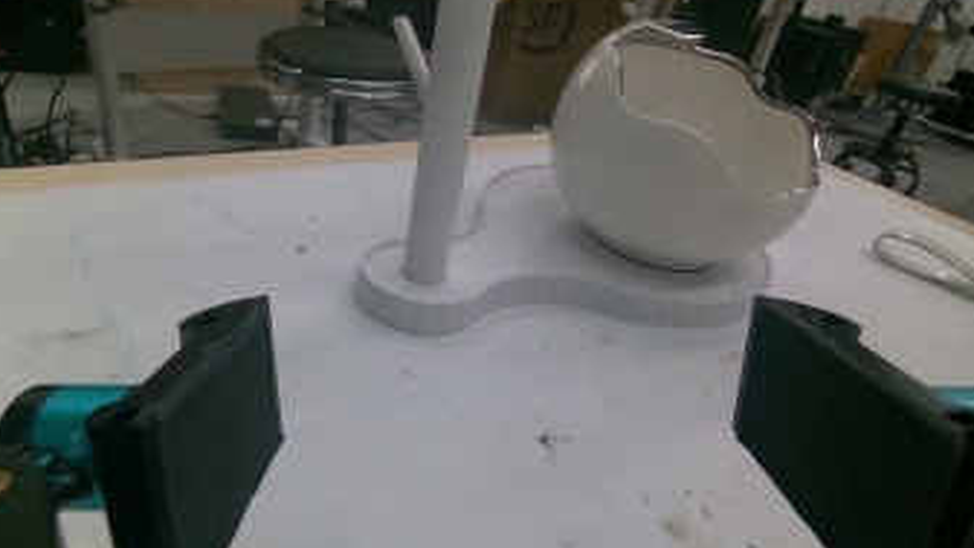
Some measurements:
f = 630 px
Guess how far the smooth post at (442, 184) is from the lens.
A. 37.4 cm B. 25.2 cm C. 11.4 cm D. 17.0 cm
B. 25.2 cm
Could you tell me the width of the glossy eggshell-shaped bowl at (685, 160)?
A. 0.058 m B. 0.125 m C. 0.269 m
B. 0.125 m
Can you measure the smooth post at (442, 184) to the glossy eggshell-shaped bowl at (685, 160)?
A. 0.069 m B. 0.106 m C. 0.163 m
B. 0.106 m
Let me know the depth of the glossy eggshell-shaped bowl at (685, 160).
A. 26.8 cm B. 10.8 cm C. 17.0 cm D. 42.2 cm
A. 26.8 cm
